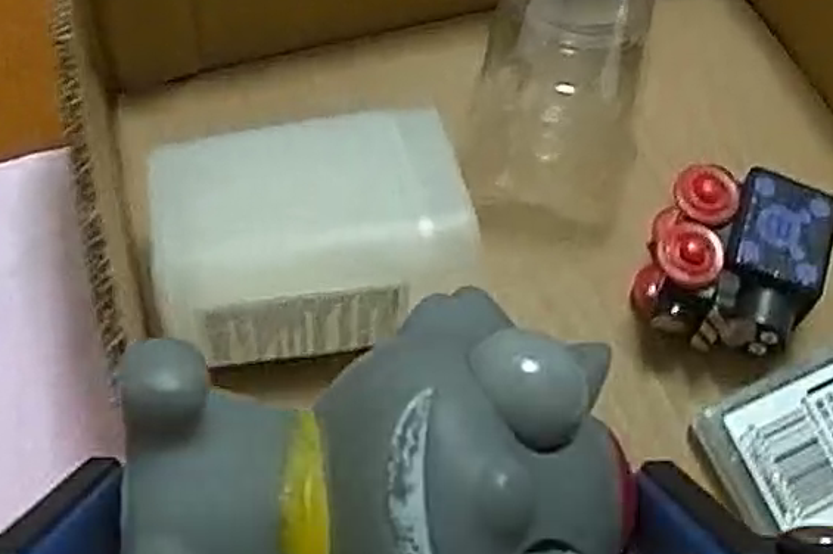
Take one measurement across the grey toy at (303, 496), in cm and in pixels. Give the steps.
Actual size ≈ 6.3 cm
Edge pixels: (122, 490), (633, 508)
Apparent size = √((633 - 122)² + (508 - 490)²) = 511 px
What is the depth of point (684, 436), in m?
0.287
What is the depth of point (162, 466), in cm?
12.8
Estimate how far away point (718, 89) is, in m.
0.368
